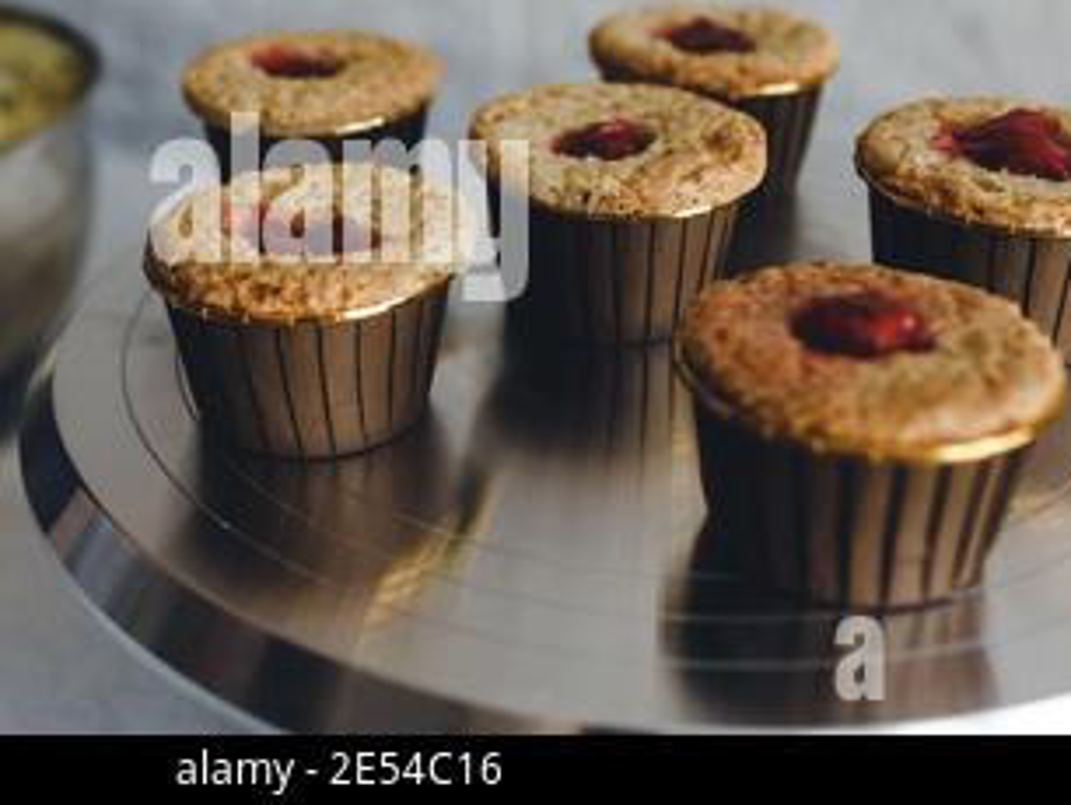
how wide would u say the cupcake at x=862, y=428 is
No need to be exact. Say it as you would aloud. Six centimetres
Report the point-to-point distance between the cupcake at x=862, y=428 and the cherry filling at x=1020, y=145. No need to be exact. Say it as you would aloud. Eleven centimetres
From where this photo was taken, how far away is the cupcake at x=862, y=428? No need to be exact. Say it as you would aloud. Forty-seven centimetres
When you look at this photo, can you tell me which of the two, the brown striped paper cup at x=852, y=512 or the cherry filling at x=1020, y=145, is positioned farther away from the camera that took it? The cherry filling
